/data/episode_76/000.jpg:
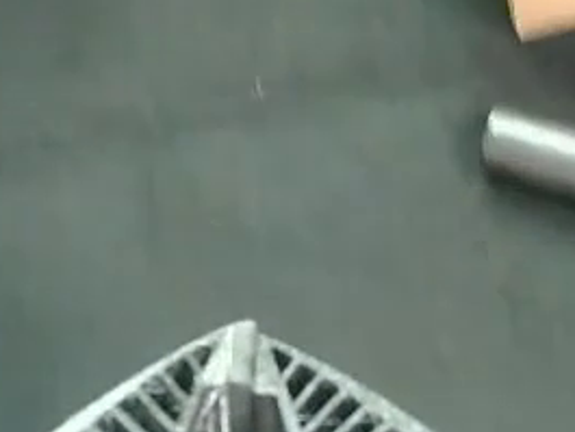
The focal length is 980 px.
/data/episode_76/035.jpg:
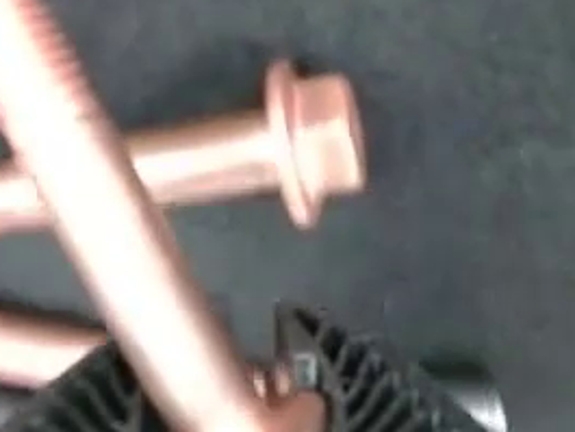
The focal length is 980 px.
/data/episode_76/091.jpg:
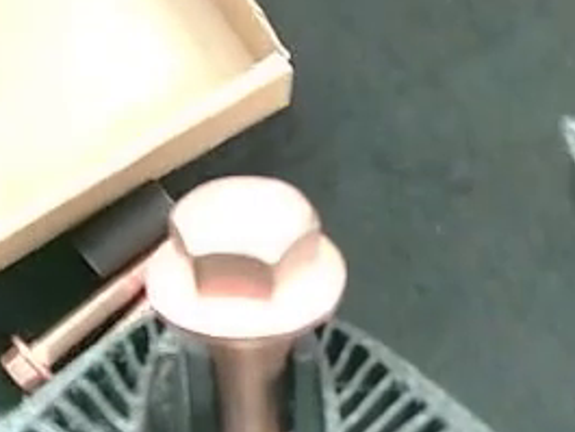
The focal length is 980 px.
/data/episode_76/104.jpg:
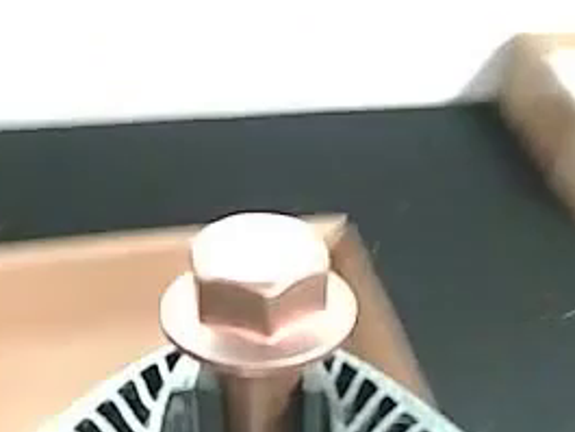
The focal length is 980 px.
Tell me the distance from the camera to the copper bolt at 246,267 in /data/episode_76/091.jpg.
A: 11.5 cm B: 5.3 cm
A
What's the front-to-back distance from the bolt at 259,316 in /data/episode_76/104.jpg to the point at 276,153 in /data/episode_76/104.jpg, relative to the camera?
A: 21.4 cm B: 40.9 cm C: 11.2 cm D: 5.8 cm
B
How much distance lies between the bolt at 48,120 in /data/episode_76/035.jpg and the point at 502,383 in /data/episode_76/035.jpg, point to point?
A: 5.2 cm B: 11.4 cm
B
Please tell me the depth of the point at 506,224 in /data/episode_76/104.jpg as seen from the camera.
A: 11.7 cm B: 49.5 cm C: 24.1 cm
B
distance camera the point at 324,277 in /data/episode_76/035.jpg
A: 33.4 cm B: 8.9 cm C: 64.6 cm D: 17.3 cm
D
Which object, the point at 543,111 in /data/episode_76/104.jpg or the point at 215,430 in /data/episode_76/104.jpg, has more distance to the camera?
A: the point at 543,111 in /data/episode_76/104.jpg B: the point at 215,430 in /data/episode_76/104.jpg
A
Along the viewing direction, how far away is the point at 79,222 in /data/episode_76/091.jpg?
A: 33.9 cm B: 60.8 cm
A
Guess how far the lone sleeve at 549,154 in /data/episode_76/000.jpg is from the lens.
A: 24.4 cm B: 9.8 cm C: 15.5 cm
A
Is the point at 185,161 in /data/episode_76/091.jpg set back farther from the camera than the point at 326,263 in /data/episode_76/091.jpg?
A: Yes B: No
A
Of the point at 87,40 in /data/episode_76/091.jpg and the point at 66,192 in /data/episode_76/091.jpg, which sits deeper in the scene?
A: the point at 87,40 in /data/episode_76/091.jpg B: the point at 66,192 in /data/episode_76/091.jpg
A
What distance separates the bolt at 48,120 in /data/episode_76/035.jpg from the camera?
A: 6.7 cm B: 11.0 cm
B
